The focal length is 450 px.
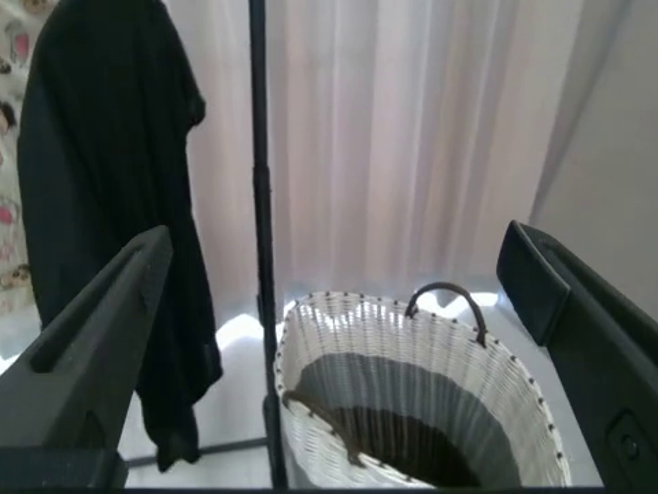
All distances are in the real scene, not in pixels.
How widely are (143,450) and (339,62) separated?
1072 millimetres

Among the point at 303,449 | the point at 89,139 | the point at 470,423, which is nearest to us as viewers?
the point at 89,139

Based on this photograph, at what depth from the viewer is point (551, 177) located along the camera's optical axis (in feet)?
4.683

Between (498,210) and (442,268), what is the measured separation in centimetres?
26.2

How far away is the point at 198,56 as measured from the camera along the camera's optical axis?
1013 mm

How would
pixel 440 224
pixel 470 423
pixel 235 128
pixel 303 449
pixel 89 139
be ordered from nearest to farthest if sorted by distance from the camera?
pixel 89 139 < pixel 303 449 < pixel 470 423 < pixel 235 128 < pixel 440 224

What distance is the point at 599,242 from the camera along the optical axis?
1.276 metres

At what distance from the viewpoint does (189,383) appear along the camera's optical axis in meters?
0.699

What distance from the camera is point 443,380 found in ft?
2.916

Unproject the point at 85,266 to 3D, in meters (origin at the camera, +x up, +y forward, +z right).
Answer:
(-0.022, 0.473, -0.269)

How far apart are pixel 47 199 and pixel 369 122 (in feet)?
2.953

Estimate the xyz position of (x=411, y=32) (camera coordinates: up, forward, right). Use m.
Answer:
(0.525, 1.090, 0.202)

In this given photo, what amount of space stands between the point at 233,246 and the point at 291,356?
57.8cm

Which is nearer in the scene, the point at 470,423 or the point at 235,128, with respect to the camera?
the point at 470,423

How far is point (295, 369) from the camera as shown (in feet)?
2.728

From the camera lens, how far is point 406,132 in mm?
1235

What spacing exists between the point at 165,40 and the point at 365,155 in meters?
0.786

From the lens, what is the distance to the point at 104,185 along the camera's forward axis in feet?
1.614

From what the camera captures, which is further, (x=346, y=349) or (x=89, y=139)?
(x=346, y=349)

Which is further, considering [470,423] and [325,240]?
[325,240]

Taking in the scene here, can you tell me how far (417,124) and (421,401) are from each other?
0.723 m

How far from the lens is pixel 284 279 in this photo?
1423 millimetres

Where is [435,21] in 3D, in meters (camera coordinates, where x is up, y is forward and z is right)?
(0.549, 1.086, 0.258)
